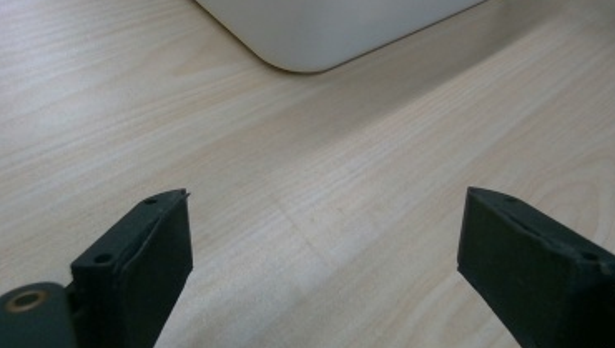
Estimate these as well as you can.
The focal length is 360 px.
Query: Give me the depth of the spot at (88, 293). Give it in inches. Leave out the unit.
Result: 2.4
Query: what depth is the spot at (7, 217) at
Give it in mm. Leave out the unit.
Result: 132
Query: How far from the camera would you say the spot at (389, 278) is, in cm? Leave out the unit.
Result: 14.3
